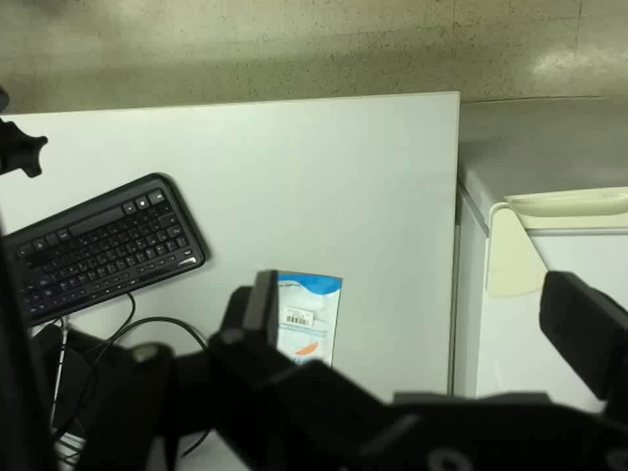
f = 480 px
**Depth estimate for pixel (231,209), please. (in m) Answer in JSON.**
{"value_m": 0.744}

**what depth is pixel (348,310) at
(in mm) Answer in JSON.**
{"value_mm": 785}

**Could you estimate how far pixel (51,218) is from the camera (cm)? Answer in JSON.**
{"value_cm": 77.3}

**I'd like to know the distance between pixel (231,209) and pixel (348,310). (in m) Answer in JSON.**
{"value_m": 0.251}

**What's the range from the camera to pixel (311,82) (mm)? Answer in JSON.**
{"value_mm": 1420}

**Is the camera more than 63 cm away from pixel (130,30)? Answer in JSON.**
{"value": true}

